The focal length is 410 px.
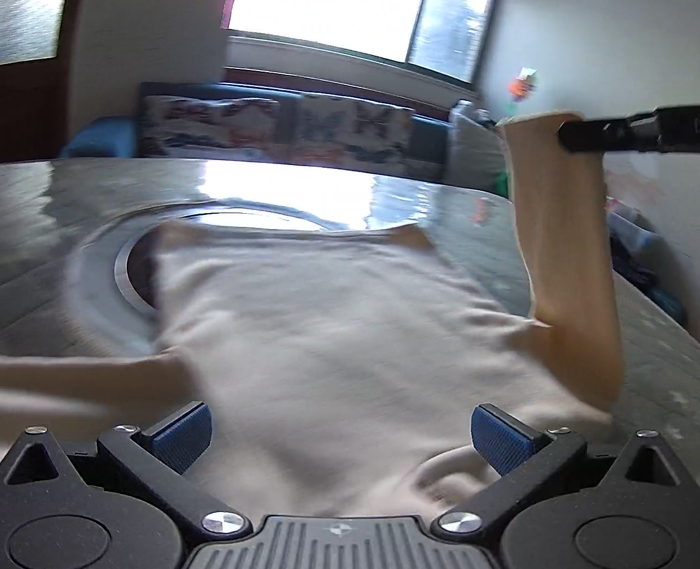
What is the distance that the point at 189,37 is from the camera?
5.212 ft

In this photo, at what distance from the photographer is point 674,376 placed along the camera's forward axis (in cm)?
33.9

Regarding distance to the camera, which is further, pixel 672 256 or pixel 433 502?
pixel 672 256

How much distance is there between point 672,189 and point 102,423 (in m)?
2.474

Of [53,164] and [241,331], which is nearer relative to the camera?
[241,331]

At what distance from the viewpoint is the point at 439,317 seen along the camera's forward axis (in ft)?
1.057

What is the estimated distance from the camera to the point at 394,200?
2.017ft

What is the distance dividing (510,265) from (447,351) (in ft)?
0.832

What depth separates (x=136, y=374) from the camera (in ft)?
0.591

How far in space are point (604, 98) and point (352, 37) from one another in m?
1.768

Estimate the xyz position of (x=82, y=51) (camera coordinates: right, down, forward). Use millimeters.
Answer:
(-1252, -1137, 1373)

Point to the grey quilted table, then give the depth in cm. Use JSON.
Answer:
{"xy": [12, 209], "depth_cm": 34.0}

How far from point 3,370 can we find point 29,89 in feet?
7.238

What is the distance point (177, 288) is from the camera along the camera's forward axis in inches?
10.92

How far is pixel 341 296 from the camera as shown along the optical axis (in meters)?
0.323

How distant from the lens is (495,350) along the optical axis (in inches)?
11.59

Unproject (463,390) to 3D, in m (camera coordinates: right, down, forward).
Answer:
(0.073, 0.067, 0.248)

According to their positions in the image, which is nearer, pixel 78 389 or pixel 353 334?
pixel 78 389
